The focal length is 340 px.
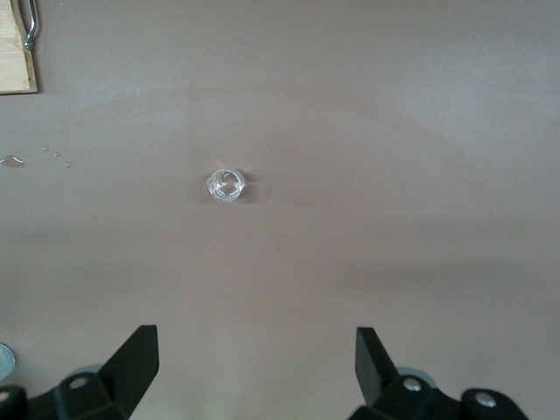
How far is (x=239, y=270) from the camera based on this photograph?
0.588 m

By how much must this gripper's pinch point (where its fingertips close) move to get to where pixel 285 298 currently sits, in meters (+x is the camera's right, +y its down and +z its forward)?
(0.017, 0.094, 0.433)

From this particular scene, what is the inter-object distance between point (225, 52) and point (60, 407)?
20.51 inches

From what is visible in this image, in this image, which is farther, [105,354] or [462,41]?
[105,354]

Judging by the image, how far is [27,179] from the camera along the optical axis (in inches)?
22.04

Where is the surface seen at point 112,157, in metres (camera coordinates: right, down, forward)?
(-0.278, -0.088, 0.551)

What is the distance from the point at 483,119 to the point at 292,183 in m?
0.320

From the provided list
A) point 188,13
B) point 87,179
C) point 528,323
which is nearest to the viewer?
point 188,13

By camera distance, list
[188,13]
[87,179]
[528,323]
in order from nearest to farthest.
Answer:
[188,13] → [87,179] → [528,323]

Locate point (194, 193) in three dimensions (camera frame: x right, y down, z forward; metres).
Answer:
(-0.145, -0.029, 0.562)

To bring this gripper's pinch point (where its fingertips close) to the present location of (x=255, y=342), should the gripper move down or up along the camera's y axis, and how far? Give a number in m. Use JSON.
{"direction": "down", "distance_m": 0.179}

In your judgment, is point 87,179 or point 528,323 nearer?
point 87,179

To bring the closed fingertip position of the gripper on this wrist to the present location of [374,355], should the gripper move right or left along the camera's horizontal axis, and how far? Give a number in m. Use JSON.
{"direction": "right", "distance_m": 0.045}

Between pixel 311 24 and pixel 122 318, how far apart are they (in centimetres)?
59.0

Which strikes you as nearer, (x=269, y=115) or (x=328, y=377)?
(x=269, y=115)

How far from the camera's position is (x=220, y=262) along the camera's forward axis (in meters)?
0.585

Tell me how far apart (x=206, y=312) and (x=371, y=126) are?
0.426m

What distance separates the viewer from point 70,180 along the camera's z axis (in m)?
0.560

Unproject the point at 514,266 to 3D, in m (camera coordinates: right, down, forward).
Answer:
(0.404, 0.095, 0.582)

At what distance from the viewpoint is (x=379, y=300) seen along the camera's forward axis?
23.48 inches

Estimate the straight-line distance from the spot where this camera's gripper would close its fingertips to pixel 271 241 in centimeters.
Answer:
41.3

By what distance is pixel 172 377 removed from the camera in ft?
2.065

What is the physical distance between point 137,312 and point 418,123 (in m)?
0.579

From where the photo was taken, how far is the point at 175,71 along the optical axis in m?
0.525

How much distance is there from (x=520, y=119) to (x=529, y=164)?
2.95 inches

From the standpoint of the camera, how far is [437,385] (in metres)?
0.628

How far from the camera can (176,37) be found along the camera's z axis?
1.690 feet
